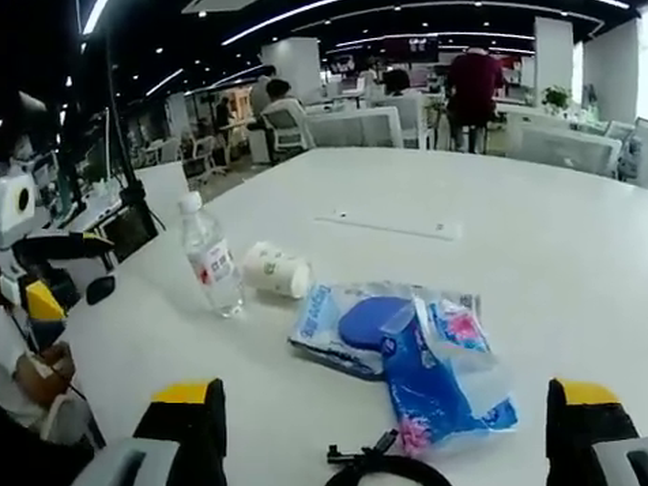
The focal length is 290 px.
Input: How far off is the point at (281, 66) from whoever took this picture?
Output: 4.941 m
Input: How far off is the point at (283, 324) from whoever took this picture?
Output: 0.377 m
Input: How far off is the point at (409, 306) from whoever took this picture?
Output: 0.279 m
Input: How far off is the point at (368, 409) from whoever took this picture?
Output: 0.250 m
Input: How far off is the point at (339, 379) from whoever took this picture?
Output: 0.288 m
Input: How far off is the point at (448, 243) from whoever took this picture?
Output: 0.466 m
